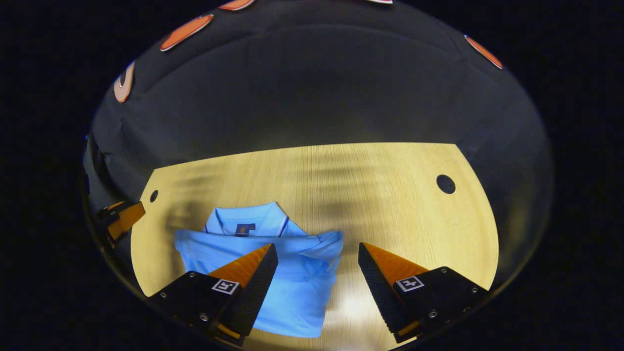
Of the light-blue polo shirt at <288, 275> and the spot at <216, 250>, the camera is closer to the light-blue polo shirt at <288, 275>.
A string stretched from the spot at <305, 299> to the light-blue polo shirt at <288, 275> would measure 5.3 centimeters.
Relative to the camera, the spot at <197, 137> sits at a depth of 31.0 centimeters.
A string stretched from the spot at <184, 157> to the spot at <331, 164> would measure 44.9 centimeters.
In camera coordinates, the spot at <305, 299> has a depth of 16.5 centimeters.
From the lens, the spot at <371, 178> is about 31.0 centimeters away.
